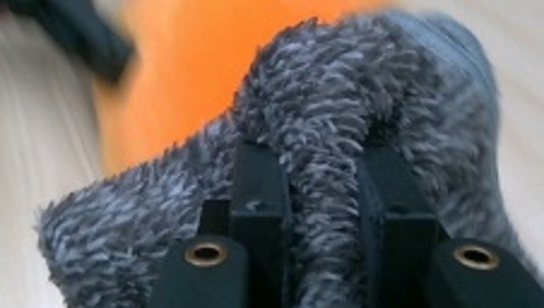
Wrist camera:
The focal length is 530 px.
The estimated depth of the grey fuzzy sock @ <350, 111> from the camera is 9 cm.
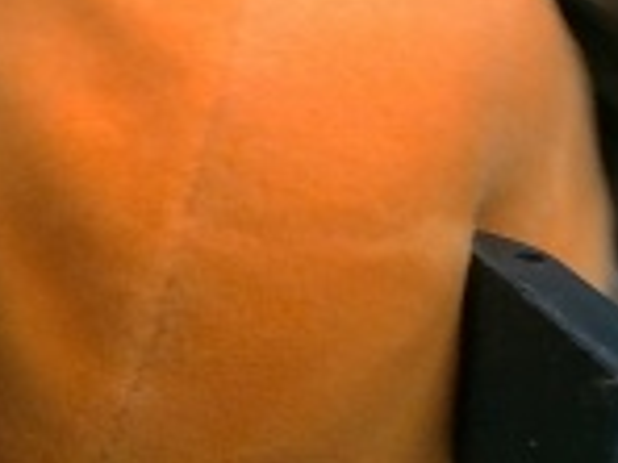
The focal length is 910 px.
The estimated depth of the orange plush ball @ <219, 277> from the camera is 8 cm.
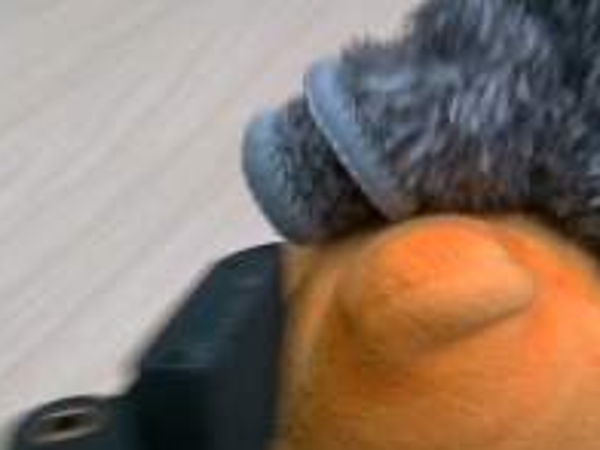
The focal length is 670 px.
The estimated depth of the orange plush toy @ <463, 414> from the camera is 7 cm.
